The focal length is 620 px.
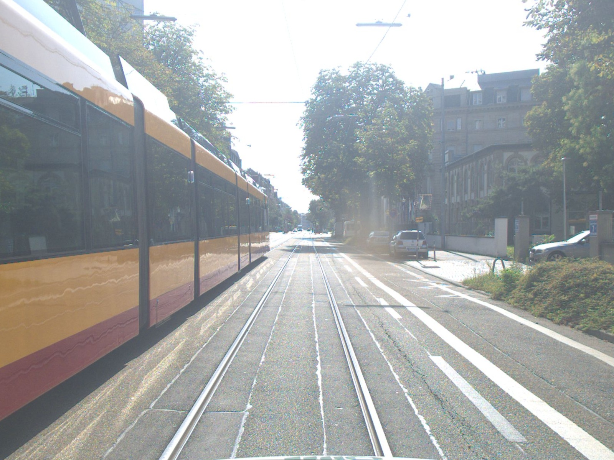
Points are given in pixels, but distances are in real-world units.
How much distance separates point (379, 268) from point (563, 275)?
39.7 feet

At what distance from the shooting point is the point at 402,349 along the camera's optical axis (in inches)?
311

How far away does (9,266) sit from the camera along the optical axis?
3.93 metres

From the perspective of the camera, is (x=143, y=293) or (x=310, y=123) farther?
(x=310, y=123)

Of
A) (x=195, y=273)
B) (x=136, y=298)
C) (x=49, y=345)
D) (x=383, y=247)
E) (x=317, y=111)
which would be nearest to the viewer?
(x=49, y=345)

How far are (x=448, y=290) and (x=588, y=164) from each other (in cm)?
1971

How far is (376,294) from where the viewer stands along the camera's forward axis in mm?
14170

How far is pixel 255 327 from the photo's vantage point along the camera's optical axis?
31.0ft

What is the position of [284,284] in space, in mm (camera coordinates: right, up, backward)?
(-583, -1373, -16465)

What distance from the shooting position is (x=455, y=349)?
26.2ft

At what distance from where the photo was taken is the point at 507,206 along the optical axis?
1749 inches

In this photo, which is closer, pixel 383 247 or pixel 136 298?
pixel 136 298

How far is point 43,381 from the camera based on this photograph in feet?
14.5

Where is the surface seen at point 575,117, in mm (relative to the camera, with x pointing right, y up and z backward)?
(13631, 5437, -31580)

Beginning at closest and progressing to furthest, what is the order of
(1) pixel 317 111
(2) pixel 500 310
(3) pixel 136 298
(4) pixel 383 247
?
(3) pixel 136 298
(2) pixel 500 310
(4) pixel 383 247
(1) pixel 317 111

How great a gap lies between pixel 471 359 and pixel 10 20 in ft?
19.0

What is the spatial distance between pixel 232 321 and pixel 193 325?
757 mm

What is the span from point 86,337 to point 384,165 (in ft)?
116

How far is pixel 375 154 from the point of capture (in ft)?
135

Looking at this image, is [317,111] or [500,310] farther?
[317,111]

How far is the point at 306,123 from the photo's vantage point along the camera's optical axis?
53351 mm

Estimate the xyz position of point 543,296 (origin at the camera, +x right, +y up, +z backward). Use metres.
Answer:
(4.78, -1.28, -12.56)

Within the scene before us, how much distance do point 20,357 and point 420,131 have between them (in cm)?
5124
